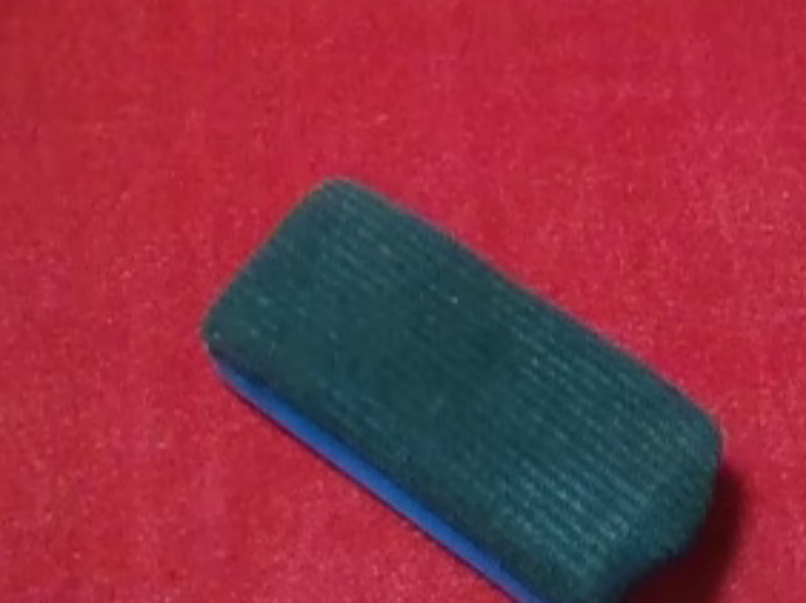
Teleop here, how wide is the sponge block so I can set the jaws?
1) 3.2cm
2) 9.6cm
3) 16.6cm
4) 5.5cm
4)
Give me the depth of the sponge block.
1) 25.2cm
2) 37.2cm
2)
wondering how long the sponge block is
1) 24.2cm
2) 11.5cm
2)
